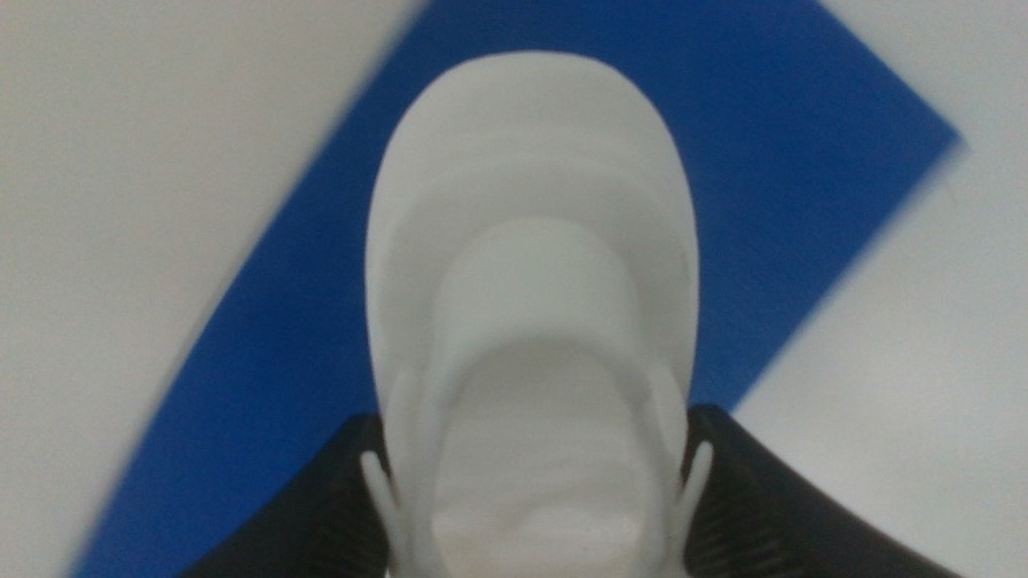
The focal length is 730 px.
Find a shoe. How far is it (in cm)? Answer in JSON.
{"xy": [534, 273], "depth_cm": 14.6}
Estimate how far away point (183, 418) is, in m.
0.17
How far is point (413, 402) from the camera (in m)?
0.14
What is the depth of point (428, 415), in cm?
13.8
